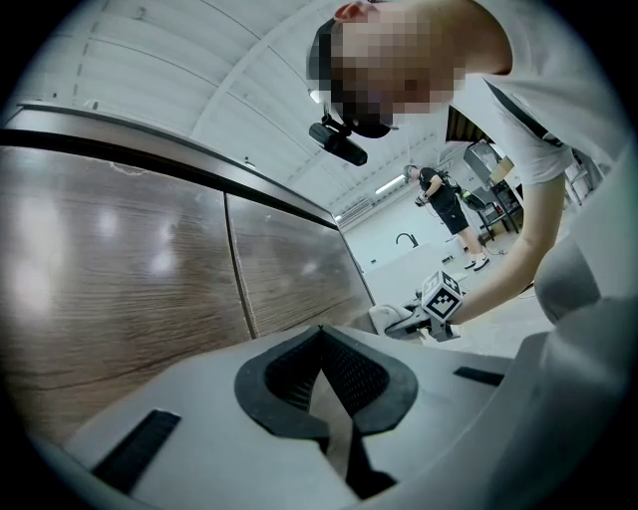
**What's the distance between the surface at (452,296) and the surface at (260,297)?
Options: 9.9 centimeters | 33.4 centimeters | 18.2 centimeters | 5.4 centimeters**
33.4 centimeters

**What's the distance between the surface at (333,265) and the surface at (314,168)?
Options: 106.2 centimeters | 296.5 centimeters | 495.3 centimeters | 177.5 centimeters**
296.5 centimeters

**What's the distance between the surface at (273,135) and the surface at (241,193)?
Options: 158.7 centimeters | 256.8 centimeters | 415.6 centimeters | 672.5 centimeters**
256.8 centimeters

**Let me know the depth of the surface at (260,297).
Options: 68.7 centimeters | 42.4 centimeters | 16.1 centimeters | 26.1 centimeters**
16.1 centimeters

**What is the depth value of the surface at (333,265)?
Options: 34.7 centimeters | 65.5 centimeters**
34.7 centimeters

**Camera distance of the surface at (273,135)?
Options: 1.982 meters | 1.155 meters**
1.982 meters

